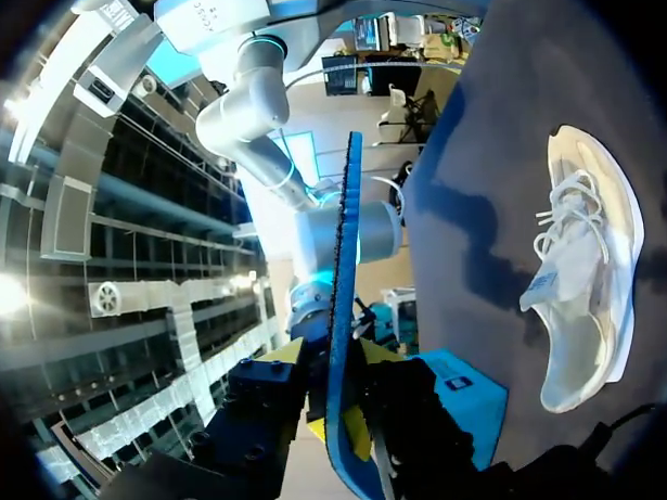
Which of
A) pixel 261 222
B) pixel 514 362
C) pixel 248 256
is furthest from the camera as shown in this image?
pixel 248 256

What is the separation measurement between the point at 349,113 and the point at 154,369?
5.751 meters

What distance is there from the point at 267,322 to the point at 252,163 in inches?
291.62

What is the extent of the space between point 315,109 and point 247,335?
20.163ft

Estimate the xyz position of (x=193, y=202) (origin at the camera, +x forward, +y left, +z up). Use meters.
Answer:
(5.146, 3.672, 1.263)

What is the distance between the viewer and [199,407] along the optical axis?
12.273ft

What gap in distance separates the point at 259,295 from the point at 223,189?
361.0 centimetres

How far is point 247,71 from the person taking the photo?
0.341 meters

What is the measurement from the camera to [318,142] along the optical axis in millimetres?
2196

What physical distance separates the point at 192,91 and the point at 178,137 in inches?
61.10

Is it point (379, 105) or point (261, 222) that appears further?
point (379, 105)

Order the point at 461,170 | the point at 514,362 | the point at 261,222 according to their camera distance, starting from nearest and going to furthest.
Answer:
the point at 514,362 → the point at 461,170 → the point at 261,222

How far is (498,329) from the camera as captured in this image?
354 millimetres

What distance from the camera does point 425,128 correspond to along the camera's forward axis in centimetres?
194.4

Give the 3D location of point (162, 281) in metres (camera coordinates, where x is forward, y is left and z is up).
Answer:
(3.914, 3.691, -0.670)

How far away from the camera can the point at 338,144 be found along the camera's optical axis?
2.181 meters

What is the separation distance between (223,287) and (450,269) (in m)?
6.197

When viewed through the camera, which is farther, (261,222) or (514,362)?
(261,222)

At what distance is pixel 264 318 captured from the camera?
23.267ft

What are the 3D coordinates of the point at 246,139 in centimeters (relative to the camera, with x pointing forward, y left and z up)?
(38.4, 16.7, 21.4)

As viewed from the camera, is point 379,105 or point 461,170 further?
point 379,105

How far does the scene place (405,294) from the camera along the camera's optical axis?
6.403 ft

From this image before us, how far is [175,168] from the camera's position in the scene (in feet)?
14.846
